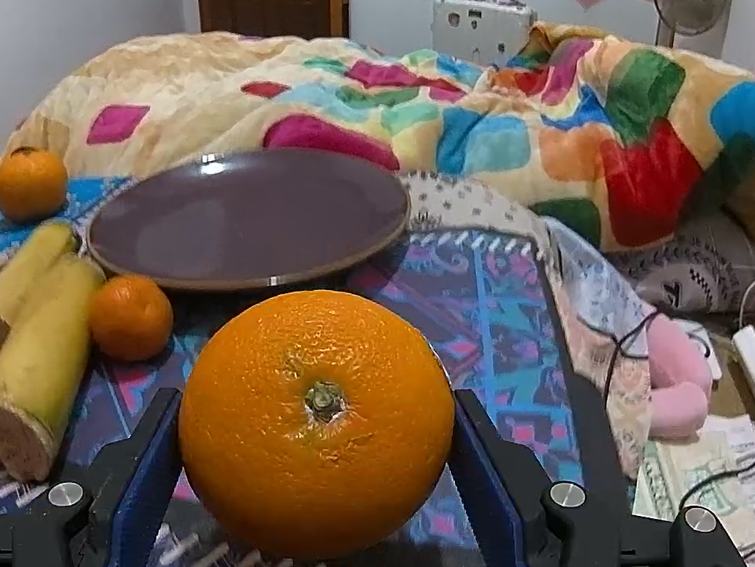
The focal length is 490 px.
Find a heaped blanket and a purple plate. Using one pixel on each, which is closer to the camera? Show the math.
Heaped blanket: at (611, 136), depth ≈ 51.5 cm
Purple plate: at (267, 218), depth ≈ 30.4 cm
Compare the depths: 30.4 < 51.5
Closer: purple plate
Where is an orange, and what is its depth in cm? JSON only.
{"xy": [315, 420], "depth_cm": 9.1}
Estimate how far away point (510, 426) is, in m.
0.165
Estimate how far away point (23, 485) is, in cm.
14.4
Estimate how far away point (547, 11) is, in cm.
163.1
